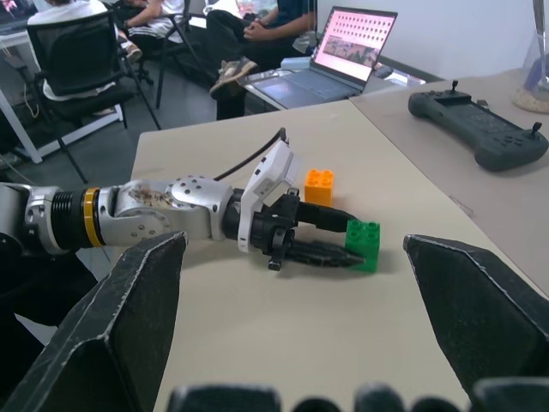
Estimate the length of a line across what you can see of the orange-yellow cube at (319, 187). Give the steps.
Real span ≈ 3.1 cm
Edges: (304, 187), (332, 188)
Span in pixels = sqrt((332 - 304)^2 + (188 - 187)^2) = 28 px
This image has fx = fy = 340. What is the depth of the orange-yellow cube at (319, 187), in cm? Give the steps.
Distance from the camera = focal length * real span / span in pixels = 340 * 3.1 / 28 = 37.6 cm
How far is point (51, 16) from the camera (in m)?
1.53
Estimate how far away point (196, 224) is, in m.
0.32
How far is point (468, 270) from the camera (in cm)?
7.4
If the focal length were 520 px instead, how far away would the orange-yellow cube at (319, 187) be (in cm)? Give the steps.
Distance from the camera = focal length * real span / span in pixels = 520 * 3.1 / 28 = 57.6 cm
